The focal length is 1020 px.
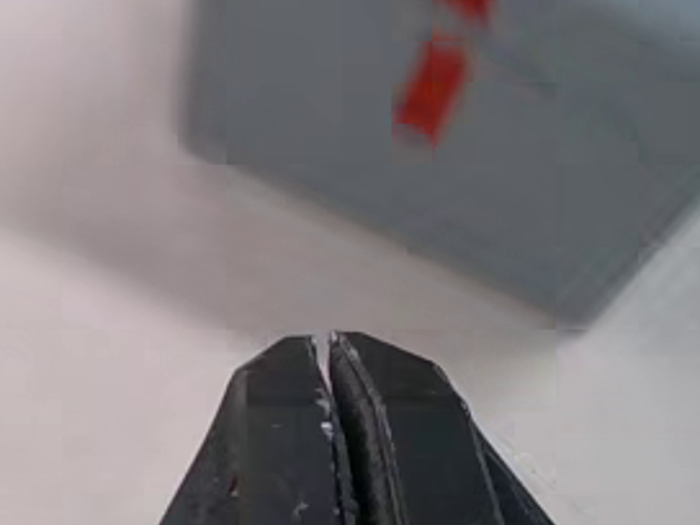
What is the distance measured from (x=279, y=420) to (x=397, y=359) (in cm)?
1.4

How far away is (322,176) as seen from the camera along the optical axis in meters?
0.161

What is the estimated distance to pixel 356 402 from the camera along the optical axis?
7.9 centimetres

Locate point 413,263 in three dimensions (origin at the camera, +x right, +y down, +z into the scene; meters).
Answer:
(0.010, 0.000, 0.168)

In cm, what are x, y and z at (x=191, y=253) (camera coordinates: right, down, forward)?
(-2.5, -0.1, 16.0)

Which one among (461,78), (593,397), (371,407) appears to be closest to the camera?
(371,407)

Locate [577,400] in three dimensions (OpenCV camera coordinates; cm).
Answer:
(3.5, 2.2, 16.4)

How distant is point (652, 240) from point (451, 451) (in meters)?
0.085

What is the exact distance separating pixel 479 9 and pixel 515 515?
0.078m

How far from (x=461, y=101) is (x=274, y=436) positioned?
0.258 feet

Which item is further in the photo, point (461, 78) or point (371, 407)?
point (461, 78)

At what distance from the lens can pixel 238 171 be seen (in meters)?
0.170

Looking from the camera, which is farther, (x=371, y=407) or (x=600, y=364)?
(x=600, y=364)

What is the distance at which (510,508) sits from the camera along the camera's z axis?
0.230ft

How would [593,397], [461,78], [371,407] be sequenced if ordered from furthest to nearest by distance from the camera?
[593,397] > [461,78] > [371,407]

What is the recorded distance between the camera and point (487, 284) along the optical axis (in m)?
0.168

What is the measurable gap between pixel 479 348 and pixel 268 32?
0.195ft

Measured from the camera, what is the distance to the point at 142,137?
17.0 cm

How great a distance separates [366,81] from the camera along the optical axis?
0.143m

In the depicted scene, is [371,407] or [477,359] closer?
[371,407]

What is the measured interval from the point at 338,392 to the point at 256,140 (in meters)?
0.084

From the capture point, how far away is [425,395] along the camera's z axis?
0.079 m

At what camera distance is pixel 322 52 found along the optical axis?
0.143 meters
